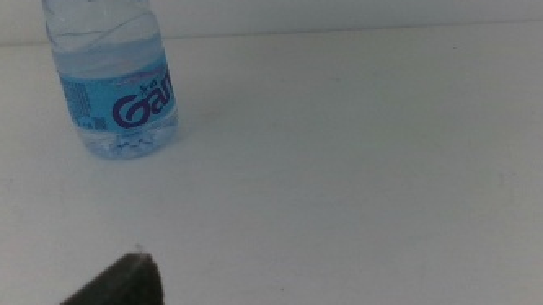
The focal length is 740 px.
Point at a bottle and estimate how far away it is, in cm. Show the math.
Location: (100, 22)
Endpoints: (47, 35), (150, 9)
Span in pixels = √((150 − 47)² + (35 − 9)²) = 106 px
Physical span ≈ 6.2 cm
Depth = focal length × physical span / span in pixels = 740 × 6.2 / 106 = 43.3 cm
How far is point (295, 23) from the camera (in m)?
0.654
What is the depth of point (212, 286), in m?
0.374
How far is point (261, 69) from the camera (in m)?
0.591
